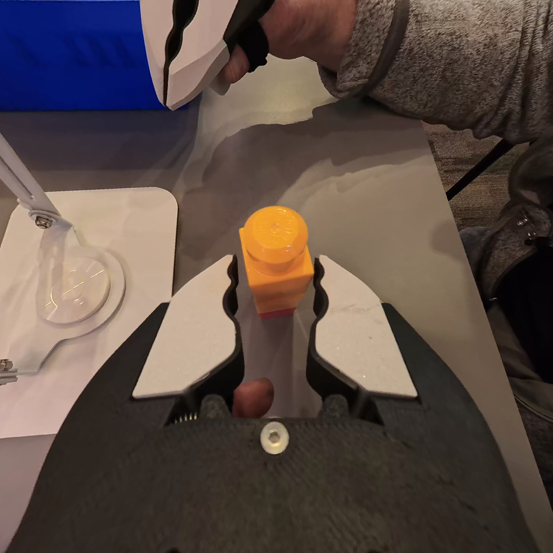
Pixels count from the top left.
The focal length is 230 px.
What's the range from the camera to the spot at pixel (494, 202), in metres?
Roughly 1.202 metres
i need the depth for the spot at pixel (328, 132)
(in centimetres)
Roughly 28.5 centimetres
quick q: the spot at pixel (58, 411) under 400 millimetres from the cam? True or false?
True
